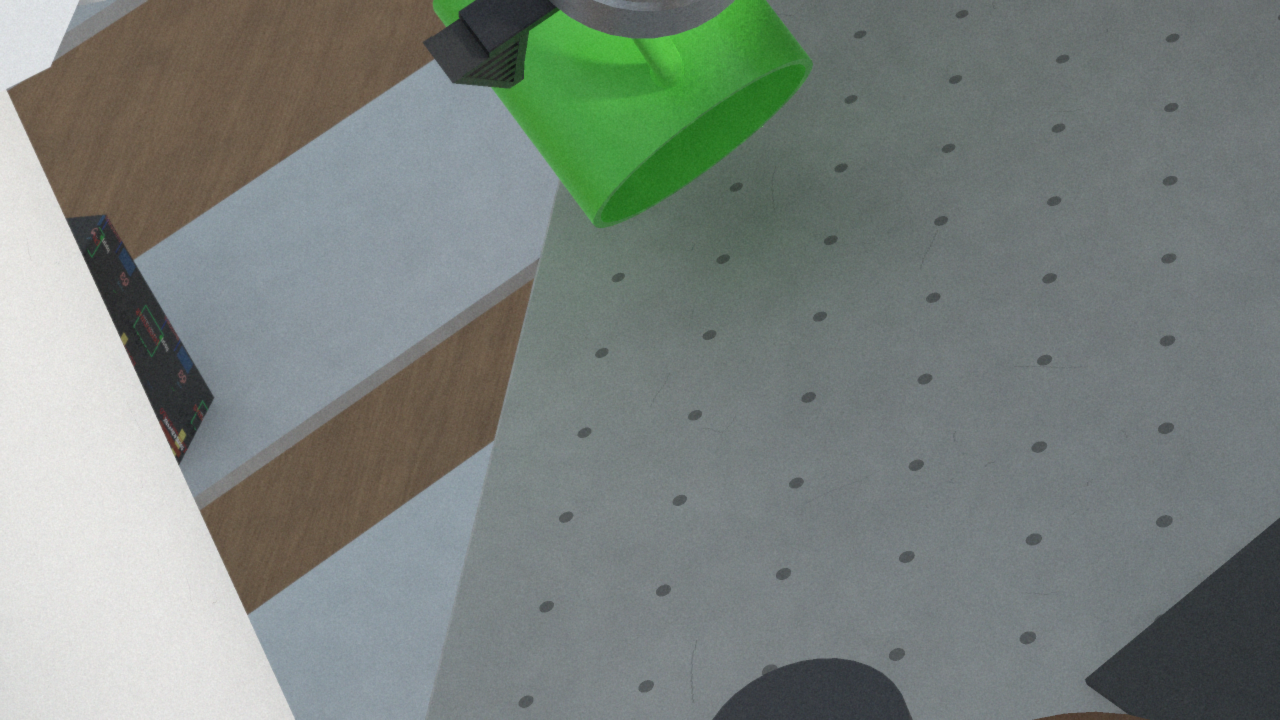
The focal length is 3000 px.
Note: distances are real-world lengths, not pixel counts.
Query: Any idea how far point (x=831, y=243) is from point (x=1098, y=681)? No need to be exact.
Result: roughly 0.23 m
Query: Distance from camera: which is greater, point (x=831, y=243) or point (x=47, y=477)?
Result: point (x=831, y=243)
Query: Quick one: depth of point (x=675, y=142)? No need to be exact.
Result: roughly 1.02 m
